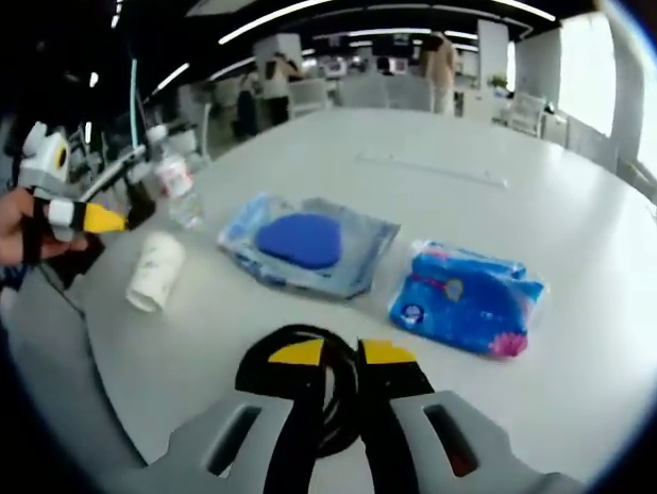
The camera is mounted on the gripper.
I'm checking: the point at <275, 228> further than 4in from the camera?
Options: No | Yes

Yes

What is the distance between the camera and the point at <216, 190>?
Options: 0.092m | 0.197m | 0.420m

0.420m

